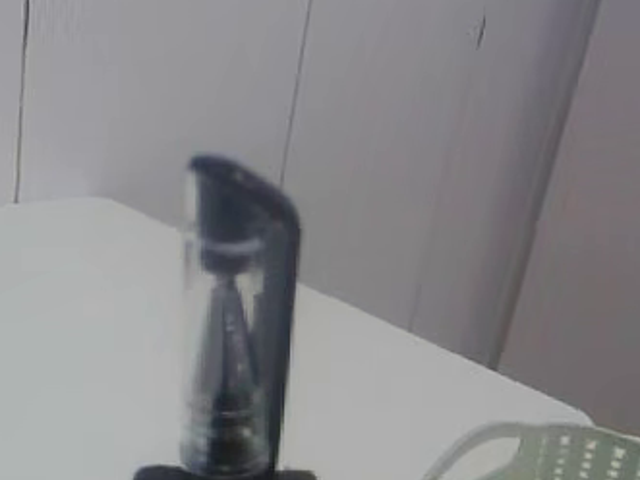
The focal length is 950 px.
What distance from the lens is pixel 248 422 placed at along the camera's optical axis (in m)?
0.107

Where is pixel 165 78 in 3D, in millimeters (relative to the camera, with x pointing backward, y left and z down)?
(-982, 160, -167)

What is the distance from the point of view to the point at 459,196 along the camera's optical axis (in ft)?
4.770

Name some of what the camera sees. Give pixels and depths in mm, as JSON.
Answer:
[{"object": "pen", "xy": [234, 322], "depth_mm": 104}]

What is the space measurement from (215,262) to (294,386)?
55.3 centimetres

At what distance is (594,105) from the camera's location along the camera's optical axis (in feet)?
5.088

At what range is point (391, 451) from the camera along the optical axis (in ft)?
1.917

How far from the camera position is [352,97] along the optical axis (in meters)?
1.198

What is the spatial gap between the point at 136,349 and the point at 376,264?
73.2 cm

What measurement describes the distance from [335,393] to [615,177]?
40.19 inches

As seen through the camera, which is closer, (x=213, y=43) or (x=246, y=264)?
(x=246, y=264)

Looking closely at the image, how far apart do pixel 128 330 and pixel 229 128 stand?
1.419 ft

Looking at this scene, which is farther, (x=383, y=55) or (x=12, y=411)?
(x=383, y=55)

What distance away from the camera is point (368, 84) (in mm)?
1211

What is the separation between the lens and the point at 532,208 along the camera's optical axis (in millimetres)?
1638

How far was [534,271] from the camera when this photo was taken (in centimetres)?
164.1

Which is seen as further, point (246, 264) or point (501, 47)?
point (501, 47)

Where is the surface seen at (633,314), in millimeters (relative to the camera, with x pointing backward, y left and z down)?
(-1563, -485, 119)
